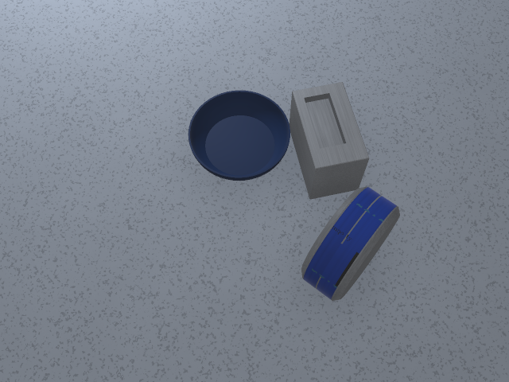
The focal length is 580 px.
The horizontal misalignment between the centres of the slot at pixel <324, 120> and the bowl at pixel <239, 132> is 0.070m.
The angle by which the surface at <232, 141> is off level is 0 deg.
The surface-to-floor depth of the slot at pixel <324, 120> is 0.008m.
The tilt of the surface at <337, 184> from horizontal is 90 deg.
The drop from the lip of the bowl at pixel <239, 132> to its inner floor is 0.021m.
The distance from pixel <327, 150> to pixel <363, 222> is 0.080m.
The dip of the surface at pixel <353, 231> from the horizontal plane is 12 deg.
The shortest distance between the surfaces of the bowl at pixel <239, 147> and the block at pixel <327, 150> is 0.004m.
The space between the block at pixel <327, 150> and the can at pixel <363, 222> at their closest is 0.022m.
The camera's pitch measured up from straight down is 26 deg.
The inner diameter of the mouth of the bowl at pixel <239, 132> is 0.084m.
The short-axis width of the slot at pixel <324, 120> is 0.022m.
